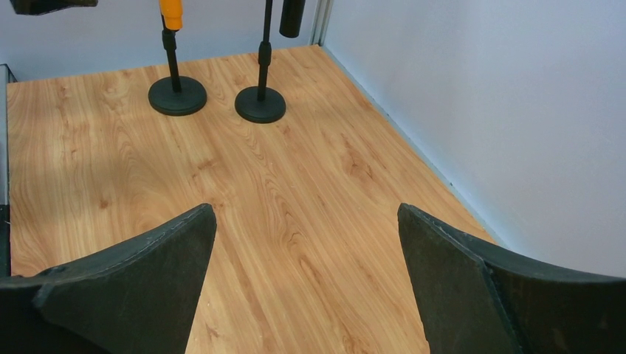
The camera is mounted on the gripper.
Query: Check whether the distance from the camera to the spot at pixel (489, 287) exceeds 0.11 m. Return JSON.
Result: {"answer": false}
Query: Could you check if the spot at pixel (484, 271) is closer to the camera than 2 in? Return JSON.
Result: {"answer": false}
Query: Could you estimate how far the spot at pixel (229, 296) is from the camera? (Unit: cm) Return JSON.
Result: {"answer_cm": 43.6}
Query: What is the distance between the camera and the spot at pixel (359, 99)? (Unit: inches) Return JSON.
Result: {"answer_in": 30.5}
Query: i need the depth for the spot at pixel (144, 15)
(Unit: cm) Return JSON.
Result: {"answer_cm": 67.8}
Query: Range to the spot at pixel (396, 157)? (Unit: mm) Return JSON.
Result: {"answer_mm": 670}
